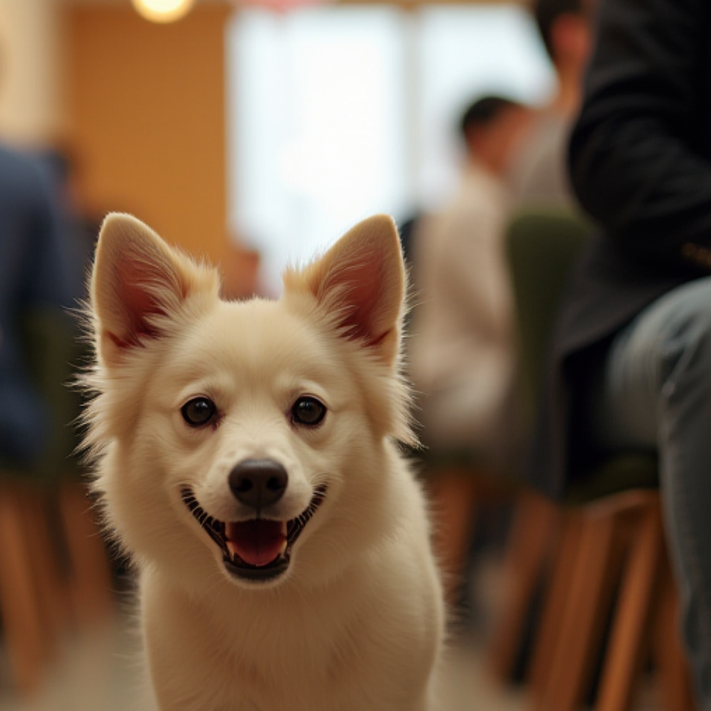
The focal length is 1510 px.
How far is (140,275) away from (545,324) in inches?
49.8

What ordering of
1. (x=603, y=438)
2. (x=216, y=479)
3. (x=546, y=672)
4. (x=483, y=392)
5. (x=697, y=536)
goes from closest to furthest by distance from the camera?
(x=216, y=479)
(x=697, y=536)
(x=603, y=438)
(x=546, y=672)
(x=483, y=392)

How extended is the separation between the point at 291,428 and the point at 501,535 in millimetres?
5139

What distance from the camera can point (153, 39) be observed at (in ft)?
40.7

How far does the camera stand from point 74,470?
521 centimetres

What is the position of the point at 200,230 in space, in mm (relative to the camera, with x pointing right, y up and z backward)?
(-1246, 1005, -12235)

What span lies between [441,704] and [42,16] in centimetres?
902

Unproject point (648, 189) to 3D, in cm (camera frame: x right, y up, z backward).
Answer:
(39, 22, -208)

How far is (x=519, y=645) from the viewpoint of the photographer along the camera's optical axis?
13.0ft

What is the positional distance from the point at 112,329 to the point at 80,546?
13.3 feet

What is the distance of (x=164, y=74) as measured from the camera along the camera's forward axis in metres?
12.3

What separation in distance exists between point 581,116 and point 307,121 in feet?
33.6

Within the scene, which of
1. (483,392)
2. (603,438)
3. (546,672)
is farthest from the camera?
(483,392)

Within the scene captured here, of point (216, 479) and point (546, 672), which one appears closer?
point (216, 479)

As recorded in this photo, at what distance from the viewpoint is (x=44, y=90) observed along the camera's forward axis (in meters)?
11.4

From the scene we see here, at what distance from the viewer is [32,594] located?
180 inches

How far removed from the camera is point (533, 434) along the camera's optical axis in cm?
258

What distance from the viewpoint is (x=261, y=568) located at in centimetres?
149

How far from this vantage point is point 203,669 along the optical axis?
1.58 metres

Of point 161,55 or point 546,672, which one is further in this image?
point 161,55

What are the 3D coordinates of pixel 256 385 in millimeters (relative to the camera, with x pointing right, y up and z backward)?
(-102, -31, -1558)

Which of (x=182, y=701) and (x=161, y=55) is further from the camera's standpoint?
(x=161, y=55)

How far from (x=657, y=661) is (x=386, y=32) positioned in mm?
9583
